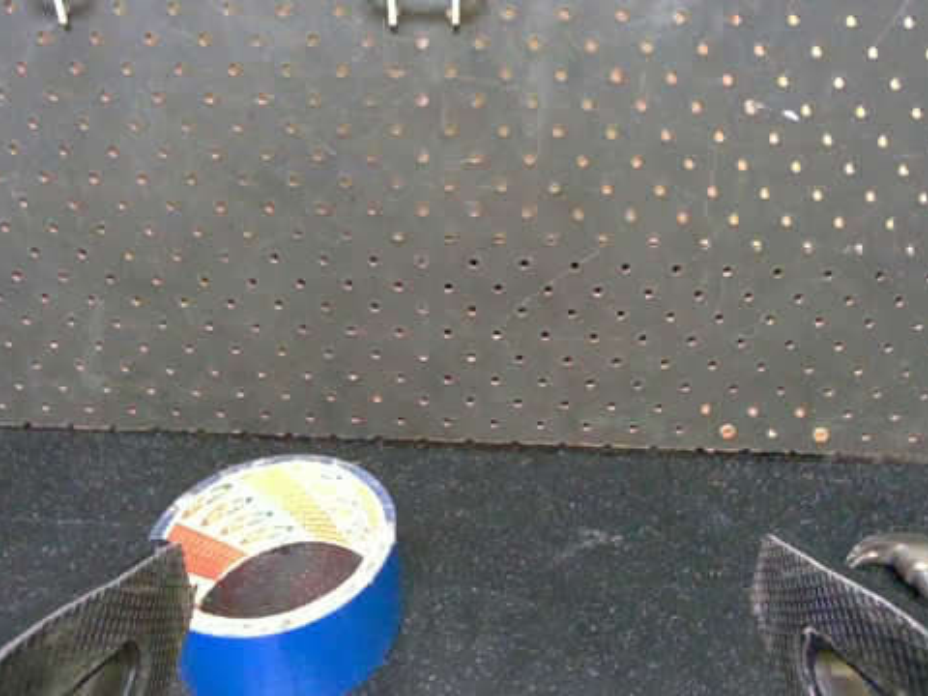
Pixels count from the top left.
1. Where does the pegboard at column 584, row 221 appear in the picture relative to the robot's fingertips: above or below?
The pegboard at column 584, row 221 appears above the robot's fingertips in the picture.
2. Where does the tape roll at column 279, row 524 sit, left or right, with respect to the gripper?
Hmm, left.
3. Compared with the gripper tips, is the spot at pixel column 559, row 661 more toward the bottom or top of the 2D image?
The spot at pixel column 559, row 661 is closer to the bottom edge than the gripper tips.
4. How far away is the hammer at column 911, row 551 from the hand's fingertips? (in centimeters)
Looks like 26.4 cm.
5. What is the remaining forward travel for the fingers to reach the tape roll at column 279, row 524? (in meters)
0.139 m more.
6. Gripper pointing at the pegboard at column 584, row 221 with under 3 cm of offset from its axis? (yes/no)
No
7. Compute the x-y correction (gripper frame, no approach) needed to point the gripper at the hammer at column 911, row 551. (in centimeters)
Shift 18.8 cm right and 13.1 cm down.
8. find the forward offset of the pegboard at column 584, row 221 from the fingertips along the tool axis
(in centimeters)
Something like 23.8 cm.
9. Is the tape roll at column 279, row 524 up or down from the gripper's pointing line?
Shift down.
